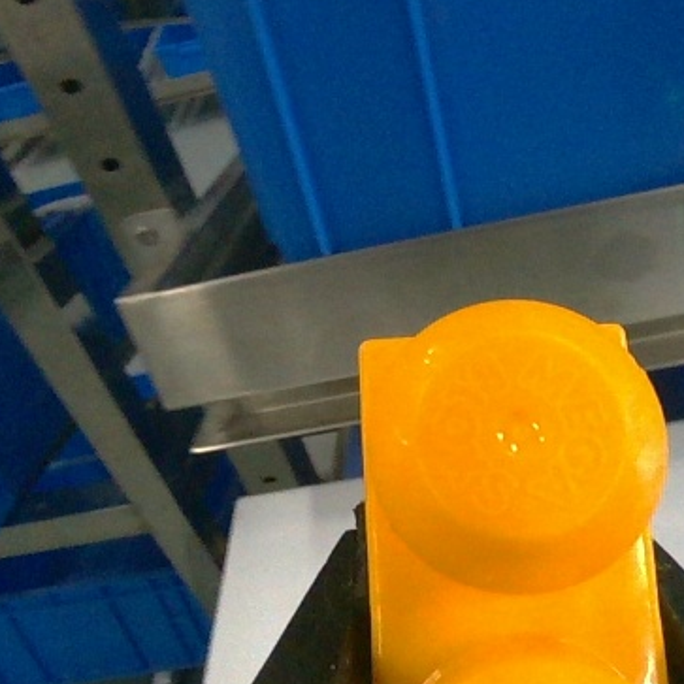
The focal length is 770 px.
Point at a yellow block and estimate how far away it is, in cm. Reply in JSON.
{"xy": [515, 566], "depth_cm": 7.1}
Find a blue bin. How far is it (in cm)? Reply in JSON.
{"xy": [558, 53], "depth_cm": 33.1}
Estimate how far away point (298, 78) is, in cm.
33.8
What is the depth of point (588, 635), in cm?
7.4
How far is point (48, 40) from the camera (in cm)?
42.5
